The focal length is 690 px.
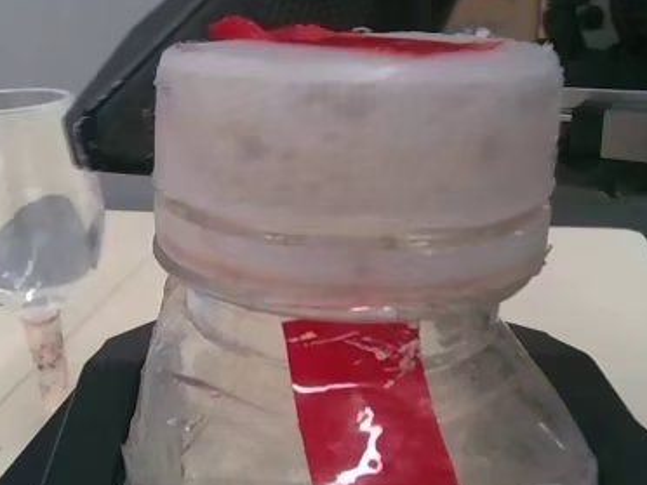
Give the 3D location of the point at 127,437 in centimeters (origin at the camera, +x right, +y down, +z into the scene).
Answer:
(-1.9, 1.9, 6.4)

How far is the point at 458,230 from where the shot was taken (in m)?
0.06

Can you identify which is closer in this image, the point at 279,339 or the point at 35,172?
the point at 279,339

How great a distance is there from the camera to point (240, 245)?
2.35 inches

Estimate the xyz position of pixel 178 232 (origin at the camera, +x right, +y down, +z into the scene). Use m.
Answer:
(-0.013, -0.001, 0.062)

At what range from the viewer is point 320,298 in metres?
0.06

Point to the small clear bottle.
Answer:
(353, 430)

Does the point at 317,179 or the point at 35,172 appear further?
the point at 35,172

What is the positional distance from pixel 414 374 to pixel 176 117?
31mm

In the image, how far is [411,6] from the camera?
11.4 cm

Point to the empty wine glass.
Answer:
(16,211)

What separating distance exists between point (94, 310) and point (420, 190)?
0.44 m

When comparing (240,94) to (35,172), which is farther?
(35,172)

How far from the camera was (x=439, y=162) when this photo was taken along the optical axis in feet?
0.19

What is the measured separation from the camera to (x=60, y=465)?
0.204 ft

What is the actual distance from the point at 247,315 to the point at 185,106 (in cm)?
1.9

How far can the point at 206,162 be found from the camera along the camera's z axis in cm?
5.9

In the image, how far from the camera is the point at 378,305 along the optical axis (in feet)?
0.20

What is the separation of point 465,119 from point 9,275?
25.4 centimetres
